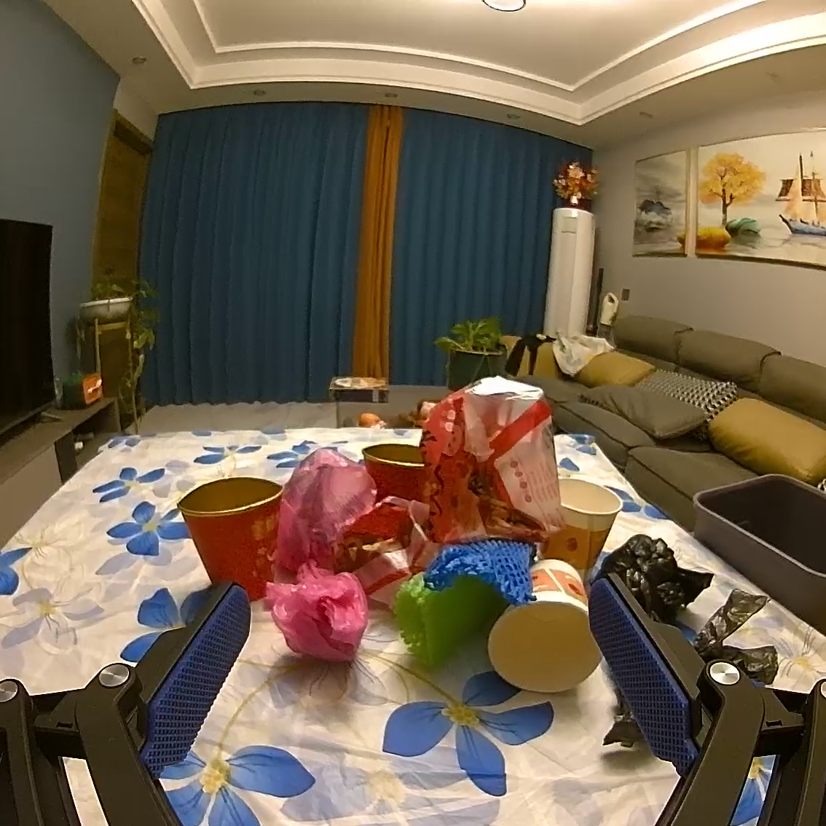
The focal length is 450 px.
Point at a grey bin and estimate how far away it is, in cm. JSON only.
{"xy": [779, 530], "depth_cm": 47.5}
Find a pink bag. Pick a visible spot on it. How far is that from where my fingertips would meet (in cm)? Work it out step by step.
Where the fingertips would meet: pixel (418, 580), depth: about 13.1 cm
Pink bag: pixel (330, 488), depth: about 34.8 cm
Ahead = object depth - fingertip depth = 34.8 - 13.1 = 21.7 cm
Right of the fingertips: about -7.1 cm
Down from the fingertips: about -1.6 cm
Distance = sqrt(ahead^2 + right^2 + down^2) = sqrt(21.7^2 + (-7.1)^2 + (-1.6)^2) = 22.9 cm
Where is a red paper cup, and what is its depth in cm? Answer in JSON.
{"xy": [233, 517], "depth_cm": 28.3}
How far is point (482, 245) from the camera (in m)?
3.087
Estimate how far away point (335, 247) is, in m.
2.883
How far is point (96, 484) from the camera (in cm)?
45.3
